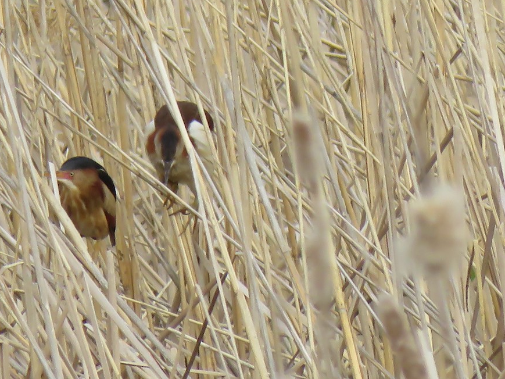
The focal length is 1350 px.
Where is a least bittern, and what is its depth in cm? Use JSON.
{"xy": [175, 146], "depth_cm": 192.2}
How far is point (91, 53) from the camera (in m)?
1.864
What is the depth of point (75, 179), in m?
1.966
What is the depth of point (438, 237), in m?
1.011
